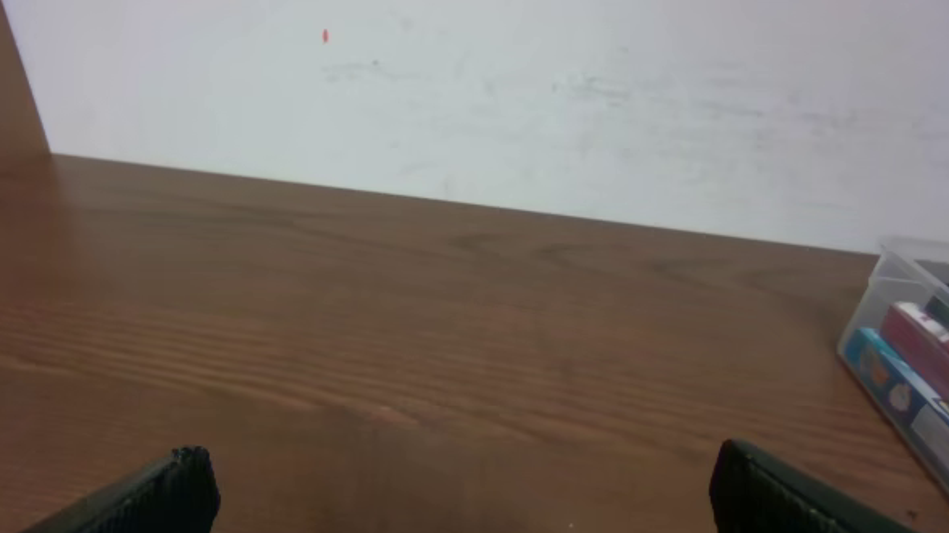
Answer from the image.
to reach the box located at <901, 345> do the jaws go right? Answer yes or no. Yes
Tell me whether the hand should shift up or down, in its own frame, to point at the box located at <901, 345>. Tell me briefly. Move down.
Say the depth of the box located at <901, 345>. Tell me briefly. 37.2 centimetres from the camera.
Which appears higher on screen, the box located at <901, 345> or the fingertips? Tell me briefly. The box located at <901, 345> is higher in the image.
